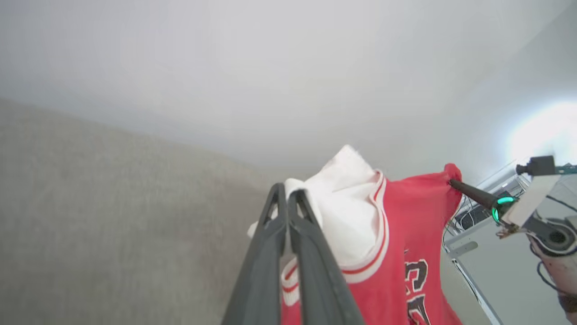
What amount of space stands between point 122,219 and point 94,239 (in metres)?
0.03

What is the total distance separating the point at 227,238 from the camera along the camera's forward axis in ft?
0.81

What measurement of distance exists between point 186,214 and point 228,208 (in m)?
0.05

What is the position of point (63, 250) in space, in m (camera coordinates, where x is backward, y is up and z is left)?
(-0.165, -0.074, 0.175)

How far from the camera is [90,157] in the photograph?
23.4cm

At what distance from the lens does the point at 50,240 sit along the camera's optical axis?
16.5 centimetres

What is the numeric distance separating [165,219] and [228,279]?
0.09 m

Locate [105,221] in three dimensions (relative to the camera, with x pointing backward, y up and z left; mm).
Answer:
(-197, -59, 164)

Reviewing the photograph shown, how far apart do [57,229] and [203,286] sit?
0.13m

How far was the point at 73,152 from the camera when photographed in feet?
0.74

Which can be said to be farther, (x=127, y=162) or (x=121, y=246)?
(x=127, y=162)

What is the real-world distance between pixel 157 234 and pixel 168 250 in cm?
2.0

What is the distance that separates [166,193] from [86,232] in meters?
0.08

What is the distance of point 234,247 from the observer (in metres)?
0.24

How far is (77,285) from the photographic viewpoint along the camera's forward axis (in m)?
0.15

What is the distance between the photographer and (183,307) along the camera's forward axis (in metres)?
0.18

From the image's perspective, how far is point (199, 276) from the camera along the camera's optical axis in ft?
0.67

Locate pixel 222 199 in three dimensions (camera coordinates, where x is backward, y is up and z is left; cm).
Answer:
(-28.5, -5.6, 8.3)

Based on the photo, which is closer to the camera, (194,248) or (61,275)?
(61,275)

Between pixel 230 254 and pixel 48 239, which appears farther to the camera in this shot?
pixel 230 254

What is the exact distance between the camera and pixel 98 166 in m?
0.23
